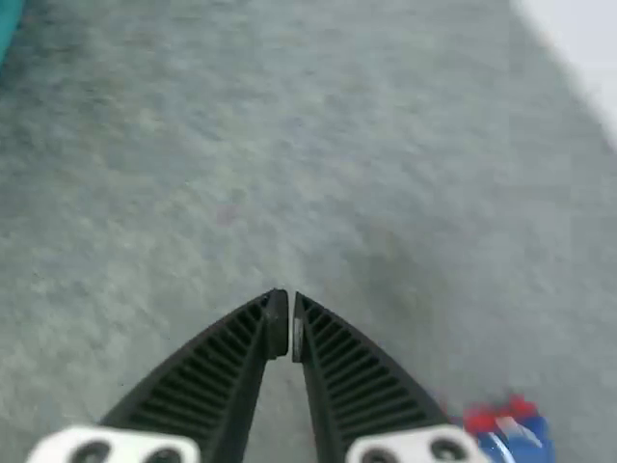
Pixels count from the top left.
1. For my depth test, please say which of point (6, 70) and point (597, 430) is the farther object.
point (597, 430)
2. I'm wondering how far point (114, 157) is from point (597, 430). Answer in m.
0.45 m
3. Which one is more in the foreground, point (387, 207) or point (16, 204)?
point (16, 204)
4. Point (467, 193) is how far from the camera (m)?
0.35 m
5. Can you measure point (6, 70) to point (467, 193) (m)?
0.31 m
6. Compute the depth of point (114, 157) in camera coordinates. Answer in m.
0.26 m
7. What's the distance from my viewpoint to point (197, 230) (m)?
0.27 m
